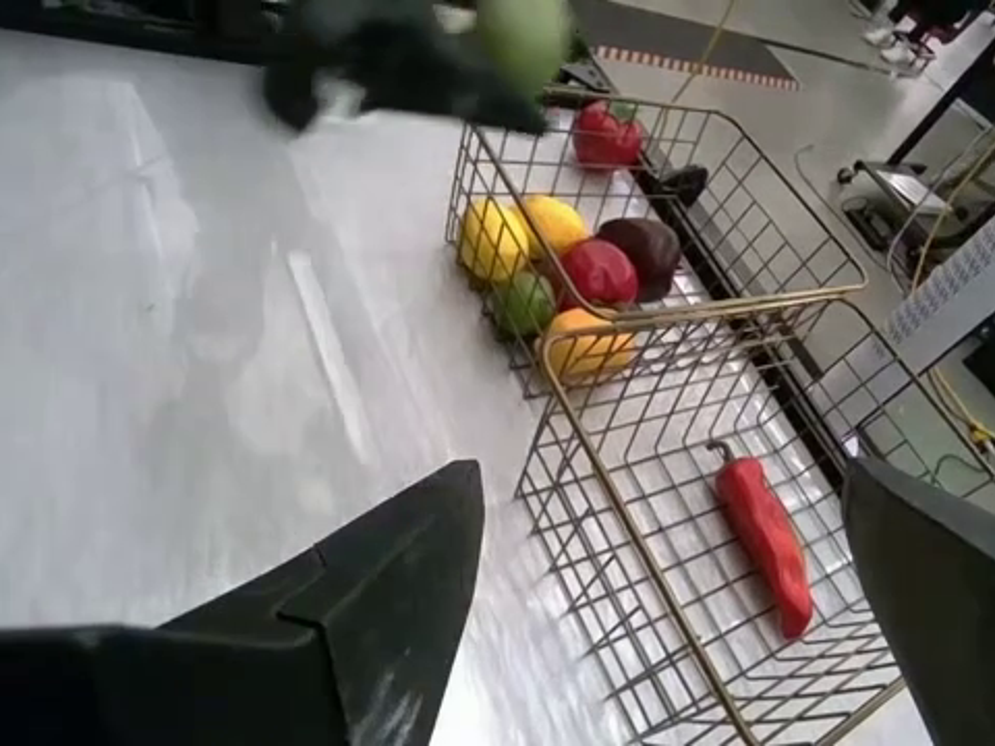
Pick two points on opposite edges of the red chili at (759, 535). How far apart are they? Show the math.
True span ≈ 3.9 cm
Edge pixels: (740, 545), (790, 520)
Apparent span = √((790 - 740)² + (545 - 520)²) = 56 px
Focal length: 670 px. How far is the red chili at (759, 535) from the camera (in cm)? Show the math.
Distance = focal length · true span / apparent span = 670 · 3.9 / 56 = 46.7 cm
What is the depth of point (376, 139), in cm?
59.3
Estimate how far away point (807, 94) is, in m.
3.942
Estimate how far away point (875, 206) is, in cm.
326.6
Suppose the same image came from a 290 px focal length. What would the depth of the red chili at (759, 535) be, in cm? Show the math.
Distance = focal length · true span / apparent span = 290 · 3.9 / 56 = 20.2 cm
